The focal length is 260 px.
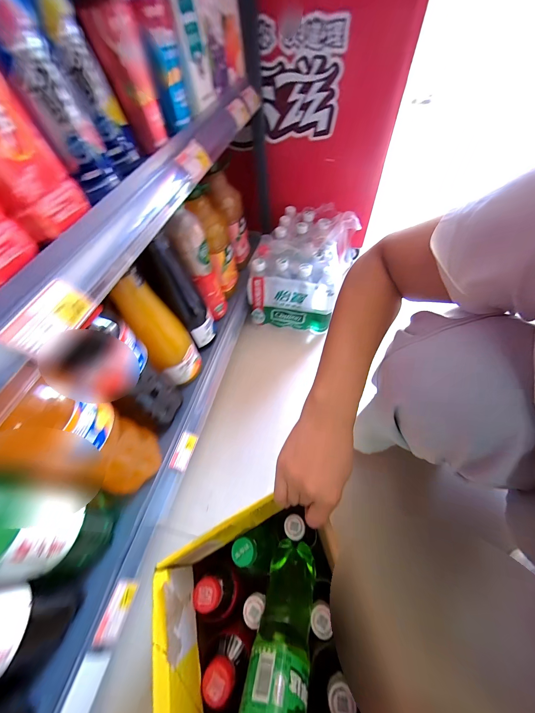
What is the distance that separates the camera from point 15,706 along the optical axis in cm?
32.9

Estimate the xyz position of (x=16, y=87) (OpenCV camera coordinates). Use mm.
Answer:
(-219, -235, 224)

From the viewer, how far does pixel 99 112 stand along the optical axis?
30.0cm

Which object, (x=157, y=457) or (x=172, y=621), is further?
(x=157, y=457)

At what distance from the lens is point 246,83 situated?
1.876 ft

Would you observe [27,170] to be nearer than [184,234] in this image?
Yes

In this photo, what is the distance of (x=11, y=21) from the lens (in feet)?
0.67

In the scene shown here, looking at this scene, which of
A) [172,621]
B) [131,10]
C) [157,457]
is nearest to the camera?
[172,621]

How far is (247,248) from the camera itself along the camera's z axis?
0.78 m

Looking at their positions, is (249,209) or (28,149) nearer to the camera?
(28,149)

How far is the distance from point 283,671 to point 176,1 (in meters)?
0.82

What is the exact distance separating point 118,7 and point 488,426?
56.7 centimetres

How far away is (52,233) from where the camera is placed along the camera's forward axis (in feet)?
0.84

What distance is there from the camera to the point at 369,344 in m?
0.31

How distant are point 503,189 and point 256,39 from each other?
71.0 cm

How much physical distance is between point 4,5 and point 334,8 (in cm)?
54.5

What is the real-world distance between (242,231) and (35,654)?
2.904ft

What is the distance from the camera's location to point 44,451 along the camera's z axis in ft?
1.03

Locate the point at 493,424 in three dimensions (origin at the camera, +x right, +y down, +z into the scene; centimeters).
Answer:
(18.5, 5.5, 20.9)

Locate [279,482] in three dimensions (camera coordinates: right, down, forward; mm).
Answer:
(13, 136, 277)

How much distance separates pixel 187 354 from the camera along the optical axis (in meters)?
0.55

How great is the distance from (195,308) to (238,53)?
1.786 ft

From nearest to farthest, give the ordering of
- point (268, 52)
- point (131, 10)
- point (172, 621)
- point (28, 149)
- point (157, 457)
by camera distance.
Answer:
point (28, 149) → point (172, 621) → point (131, 10) → point (157, 457) → point (268, 52)
